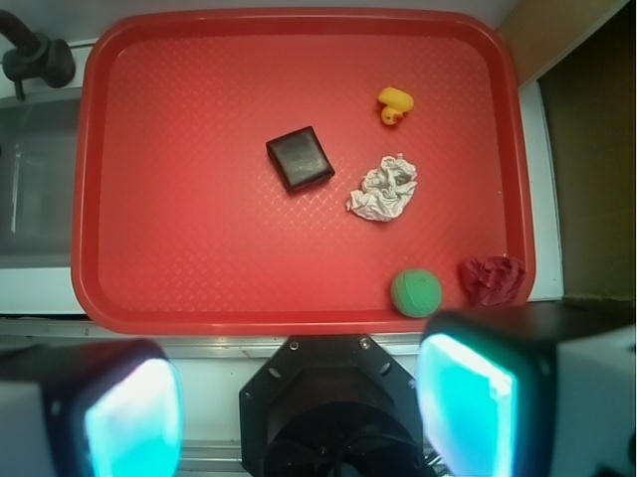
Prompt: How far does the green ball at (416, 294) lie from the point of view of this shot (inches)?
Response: Roughly 11.1 inches from the viewpoint.

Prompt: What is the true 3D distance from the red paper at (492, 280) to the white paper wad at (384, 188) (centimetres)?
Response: About 12.9 centimetres apart.

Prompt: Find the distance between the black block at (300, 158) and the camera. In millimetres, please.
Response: Somewhere near 292 millimetres.

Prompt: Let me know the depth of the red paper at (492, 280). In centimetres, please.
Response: The camera is 29.1 centimetres from the red paper at (492, 280).

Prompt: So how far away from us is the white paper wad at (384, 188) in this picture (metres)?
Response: Depth: 0.308 metres.

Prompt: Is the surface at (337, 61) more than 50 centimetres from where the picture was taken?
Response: no

